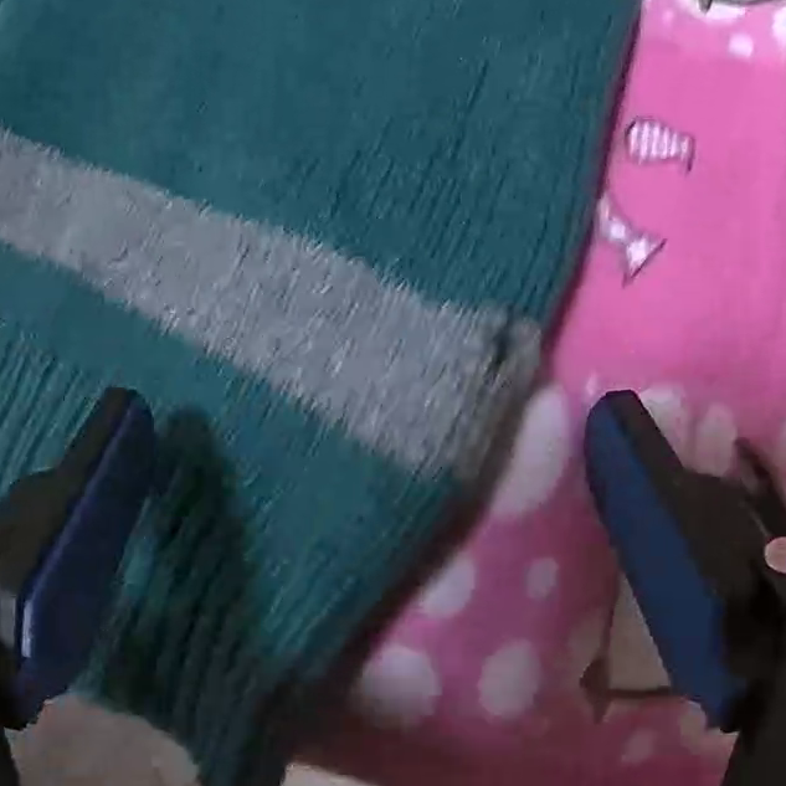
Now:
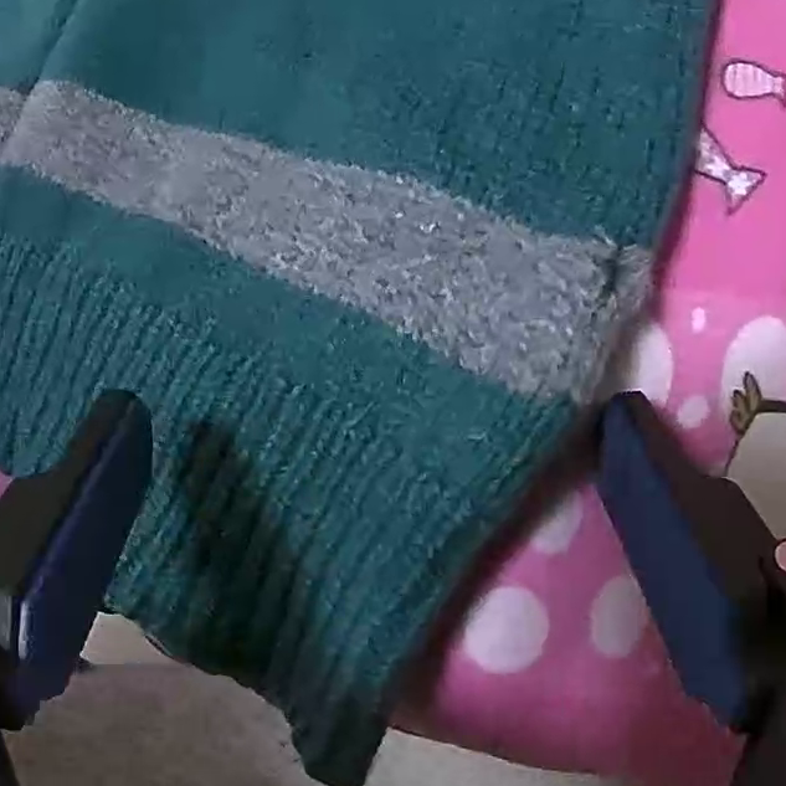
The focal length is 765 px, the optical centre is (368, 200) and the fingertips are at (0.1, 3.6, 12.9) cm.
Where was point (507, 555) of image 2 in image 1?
[394, 621]
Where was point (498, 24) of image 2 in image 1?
[402, 77]
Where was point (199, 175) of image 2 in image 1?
[99, 221]
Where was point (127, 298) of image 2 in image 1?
[27, 346]
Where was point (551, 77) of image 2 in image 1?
[451, 139]
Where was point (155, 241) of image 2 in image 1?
[56, 288]
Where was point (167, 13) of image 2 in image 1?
[75, 45]
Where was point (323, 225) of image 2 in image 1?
[219, 282]
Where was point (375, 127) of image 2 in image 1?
[274, 181]
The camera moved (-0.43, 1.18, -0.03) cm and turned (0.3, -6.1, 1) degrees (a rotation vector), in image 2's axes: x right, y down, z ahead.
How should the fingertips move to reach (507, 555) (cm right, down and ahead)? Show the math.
Match in image 1: (394, 621)
Lens distortion: too large to triangulate
Depth: about 10.9 cm
Right of the camera: about 2.2 cm
Down from the camera: about 5.6 cm
Offset = (right, down, depth) - fingertips = (2.2, 5.6, 10.9) - (0.1, 3.6, 12.9) = (2.1, 2.0, -2.0) cm
Between the fingers? maybe
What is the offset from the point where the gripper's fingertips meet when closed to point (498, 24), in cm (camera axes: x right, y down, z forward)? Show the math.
Match in image 1: (402, 77)
Lens distortion: too large to triangulate
Depth: about 15.5 cm
Right of the camera = (x - centre x) * depth / focal length = (498 - 368) * 15.5 / 765 = 2.6 cm
Down from the camera = (y - centre y) * depth / focal length = (24 - 200) * 15.5 / 765 = -3.6 cm
Offset = (right, down, depth) - fingertips = (2.6, -3.6, 15.5) - (0.1, 3.6, 12.9) = (2.5, -7.2, 2.6) cm
Between the fingers? no
